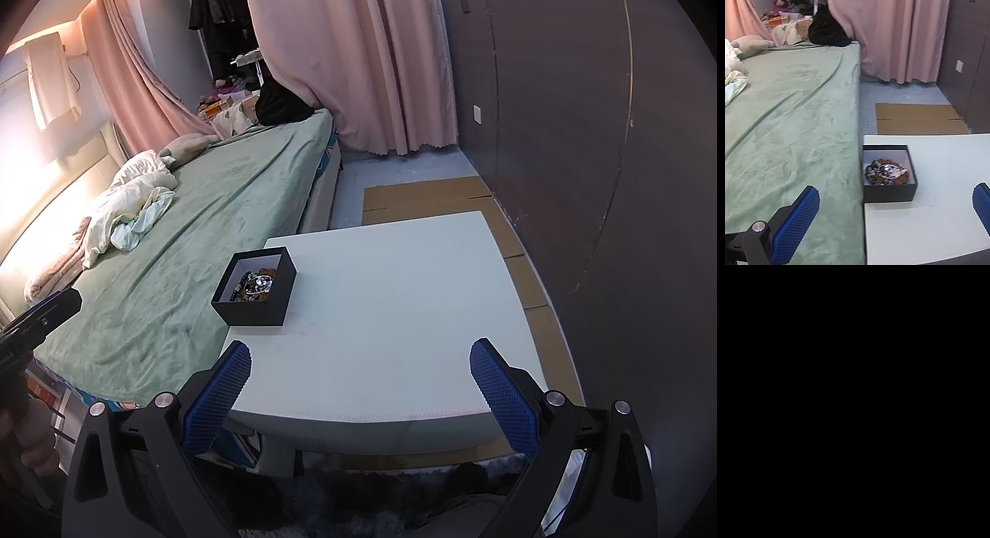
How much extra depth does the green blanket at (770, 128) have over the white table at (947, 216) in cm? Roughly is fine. Around 26 cm.
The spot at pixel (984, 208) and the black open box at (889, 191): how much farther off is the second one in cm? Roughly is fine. Around 28 cm.
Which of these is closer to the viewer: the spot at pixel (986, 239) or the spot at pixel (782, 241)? The spot at pixel (782, 241).
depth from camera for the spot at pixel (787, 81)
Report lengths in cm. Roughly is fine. Around 91 cm.
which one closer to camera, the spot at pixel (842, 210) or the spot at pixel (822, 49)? The spot at pixel (842, 210).
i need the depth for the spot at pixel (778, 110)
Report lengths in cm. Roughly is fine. Around 69 cm.
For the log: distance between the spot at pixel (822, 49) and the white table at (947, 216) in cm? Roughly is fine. Around 141 cm.
